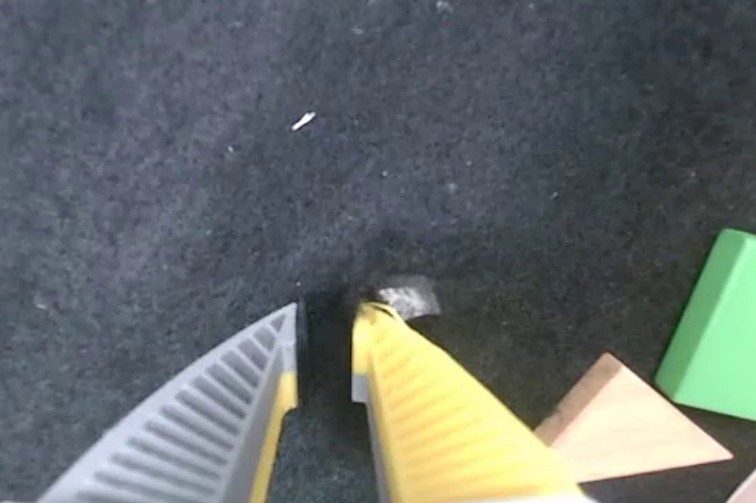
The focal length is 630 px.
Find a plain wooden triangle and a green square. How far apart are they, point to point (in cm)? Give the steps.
Plain wooden triangle: pixel (624, 420), depth: about 12.7 cm
Green square: pixel (739, 326), depth: about 12.2 cm
Offset across the image: about 2.8 cm
Depth offset = 12.7 - 12.2 = 0.5 cm
Total distance = sqrt(offset across the image^2 + depth offset^2) = sqrt(2.8^2 + 0.5^2) = 2.8 cm
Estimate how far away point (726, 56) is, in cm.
11.6
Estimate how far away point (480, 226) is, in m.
0.122
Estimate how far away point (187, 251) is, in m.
0.120
